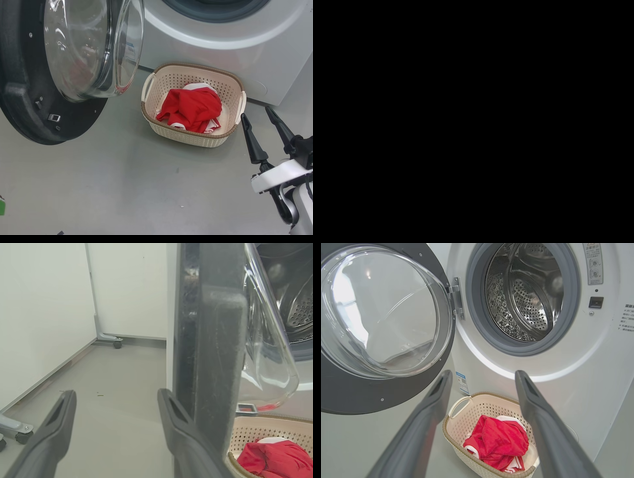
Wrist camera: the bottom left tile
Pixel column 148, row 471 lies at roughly 558 mm from the camera.
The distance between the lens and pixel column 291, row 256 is 513 mm.
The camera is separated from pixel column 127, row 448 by 599 mm.
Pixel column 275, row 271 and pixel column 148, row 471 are 580 mm apart.
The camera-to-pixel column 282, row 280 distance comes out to 543 mm.
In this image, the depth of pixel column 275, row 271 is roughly 534 mm.
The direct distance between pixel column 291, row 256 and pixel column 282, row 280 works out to 49 mm.
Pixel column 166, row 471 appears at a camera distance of 574 mm.
